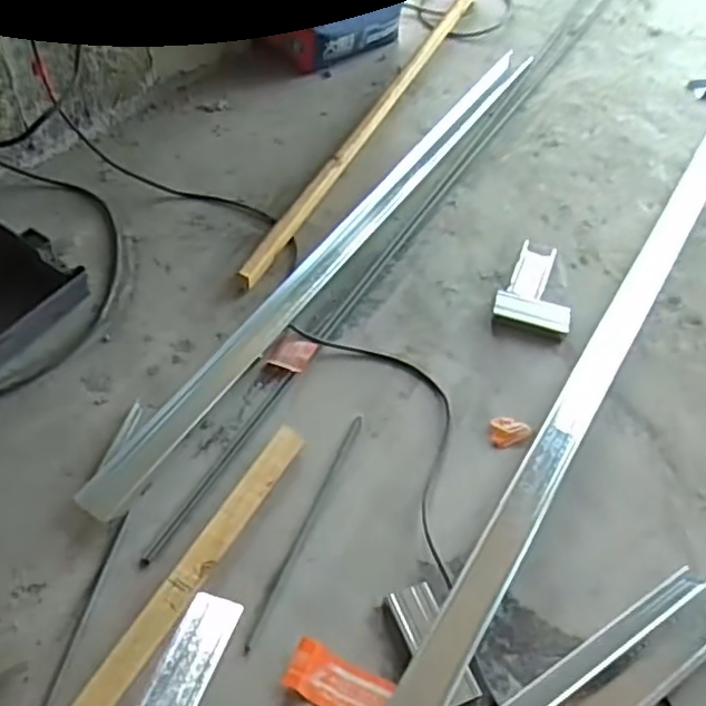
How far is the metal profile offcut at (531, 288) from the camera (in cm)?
103.1
